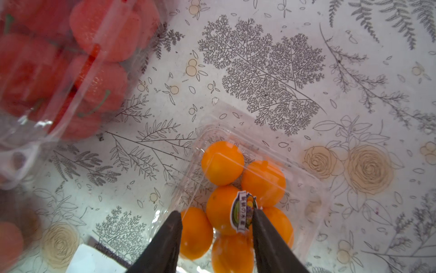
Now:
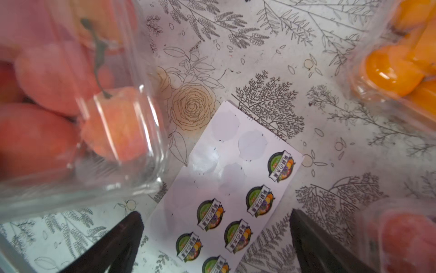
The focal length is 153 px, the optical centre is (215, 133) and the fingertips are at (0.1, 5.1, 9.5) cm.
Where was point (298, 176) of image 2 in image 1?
out of view
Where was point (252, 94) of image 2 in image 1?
[109, 229]
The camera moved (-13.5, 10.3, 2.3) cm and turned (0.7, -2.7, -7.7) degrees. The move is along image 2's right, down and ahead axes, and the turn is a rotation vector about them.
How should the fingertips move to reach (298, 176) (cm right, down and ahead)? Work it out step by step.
Same point in image 1: out of view, so can't triangulate
Estimated depth ≈ 11.6 cm
Right of the camera ≈ 6.3 cm
Down from the camera ≈ 3.0 cm
From the fingertips = (right, down, depth) − fingertips = (6.3, 3.0, 11.6) − (0.1, 5.1, 9.5) = (6.2, -2.1, 2.1) cm
Between the fingers? no
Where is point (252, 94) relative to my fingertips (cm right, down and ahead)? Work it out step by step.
Same point in image 1: (109, 229)
Lens distortion: small
Without the rotation = (109, 229) rotated by (-0.7, 2.7, 7.7) degrees = (107, 214)
Disparity in x = 107 − 252 = -145 px
Pixels from centre = 107 − 215 = -108 px
Depth = (focal length × move right − pixels from centre × move ahead) ÷ disparity = (153 × (-13.5) − (-108) × 2.3) ÷ (-145) = (-2065.5 − (-248.4)) ÷ (-145) = -1817.1 ÷ (-145) = 12.5 cm
Right of the camera ≈ 3.0 cm
Down from the camera ≈ -3.0 cm
From the fingertips = (right, down, depth) − fingertips = (3.0, -3.0, 12.5) − (0.1, 5.1, 9.5) = (2.9, -8.1, 3.0) cm
Between the fingers? no
